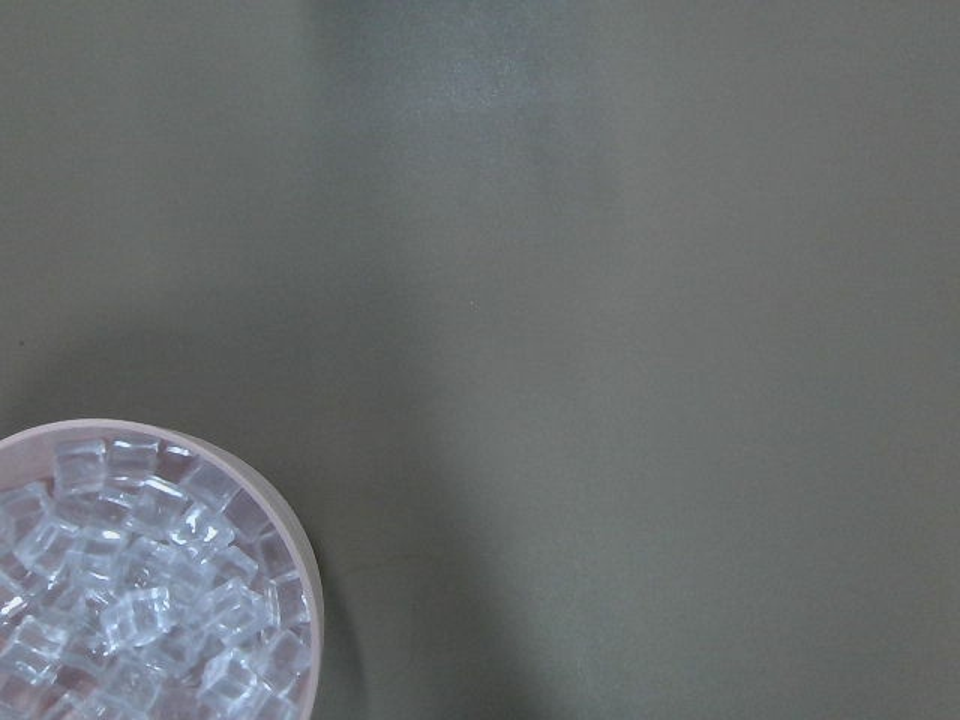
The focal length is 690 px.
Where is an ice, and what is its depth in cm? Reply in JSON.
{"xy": [138, 618], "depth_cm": 33.3}
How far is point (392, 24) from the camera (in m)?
0.396
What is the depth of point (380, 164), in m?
0.396
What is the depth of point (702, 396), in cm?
39.0
